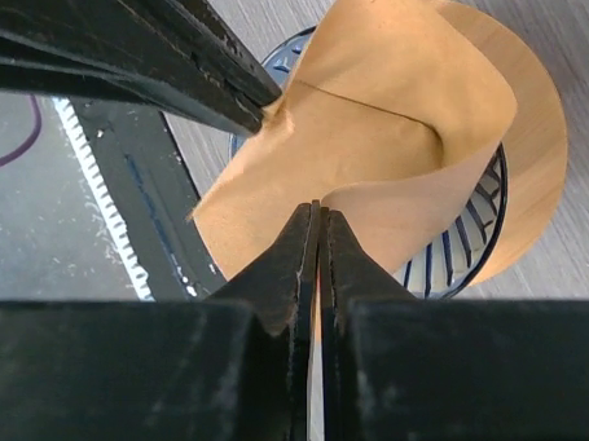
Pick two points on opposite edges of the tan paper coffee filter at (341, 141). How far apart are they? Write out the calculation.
Real size ~ 6.4 cm
Endpoints: (278, 99), (455, 217)
Apparent size = sqrt((455 - 278)**2 + (217 - 99)**2) = 213 px
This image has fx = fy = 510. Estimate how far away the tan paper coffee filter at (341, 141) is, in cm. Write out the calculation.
Depth = focal length * real size / apparent size = 510 * 6.4 / 213 = 15.3 cm
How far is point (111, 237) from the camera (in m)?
0.51
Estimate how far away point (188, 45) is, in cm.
11.1
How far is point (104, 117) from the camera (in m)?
0.49
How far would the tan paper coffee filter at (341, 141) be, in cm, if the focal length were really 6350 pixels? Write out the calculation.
Depth = focal length * real size / apparent size = 6350 * 6.4 / 213 = 190.8 cm
